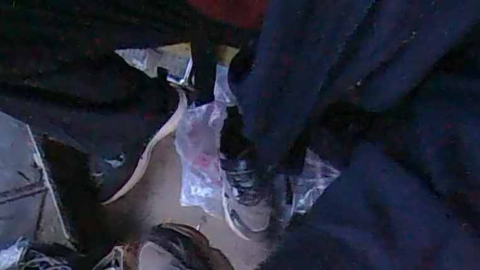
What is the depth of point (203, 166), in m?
0.733
